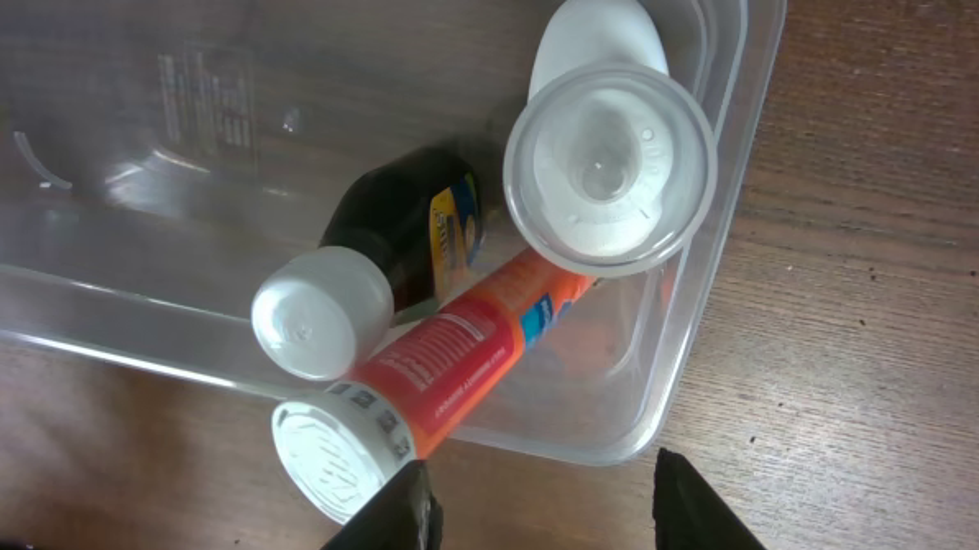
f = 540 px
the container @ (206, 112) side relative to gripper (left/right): left
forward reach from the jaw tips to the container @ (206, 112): 6.8 in
